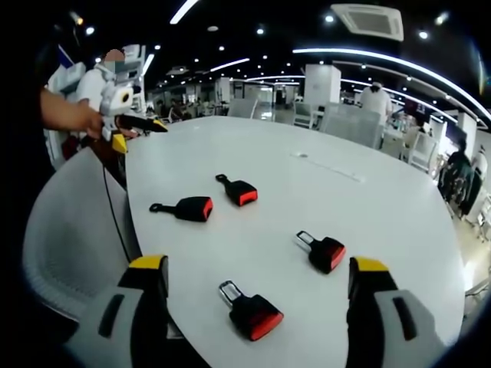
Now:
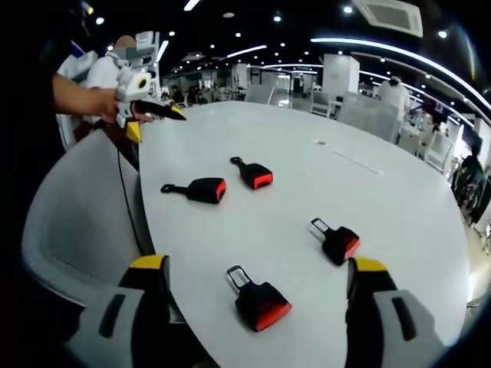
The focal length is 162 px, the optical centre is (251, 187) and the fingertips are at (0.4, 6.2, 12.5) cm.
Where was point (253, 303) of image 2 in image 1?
[246, 315]
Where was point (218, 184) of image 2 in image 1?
[205, 202]
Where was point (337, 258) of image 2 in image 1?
[324, 267]
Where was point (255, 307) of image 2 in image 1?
[249, 318]
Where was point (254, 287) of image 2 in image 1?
[246, 300]
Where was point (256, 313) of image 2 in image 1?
[250, 324]
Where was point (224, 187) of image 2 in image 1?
[211, 205]
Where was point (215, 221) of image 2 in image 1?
[203, 239]
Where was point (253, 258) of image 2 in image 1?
[243, 273]
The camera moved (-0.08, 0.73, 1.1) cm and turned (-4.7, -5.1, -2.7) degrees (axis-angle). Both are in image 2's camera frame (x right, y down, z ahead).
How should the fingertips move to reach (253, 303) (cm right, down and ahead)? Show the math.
Same point in image 1: (246, 315)
Lens distortion: too large to triangulate
Depth ≈ 13.9 cm
Right of the camera ≈ 0.3 cm
Down from the camera ≈ 12.2 cm
From the fingertips = (right, down, depth) - fingertips = (0.3, 12.2, 13.9) - (0.4, 6.2, 12.5) = (-0.1, 6.0, 1.4) cm
Between the fingers? no
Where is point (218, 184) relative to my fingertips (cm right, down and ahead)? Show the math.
Same point in image 1: (205, 202)
Lens distortion: small
Corrected for the turn = (205, 202) rotated by (4.7, 5.1, 2.7) degrees = (220, 187)
Disparity in y = 187 - 184 = 3 px, too small to triangulate
Depth ≈ 30.4 cm
Right of the camera = (x - centre x) · depth / focal length = (218 - 251) · 30.4 / 162 = -6.2 cm
Down from the camera = (y - centre y) · depth / focal length = (184 - 187) · 30.4 / 162 = -0.6 cm
From the fingertips = (right, down, depth) - fingertips = (-6.2, -0.6, 30.4) - (0.4, 6.2, 12.5) = (-6.6, -6.8, 17.9) cm
Between the fingers? no
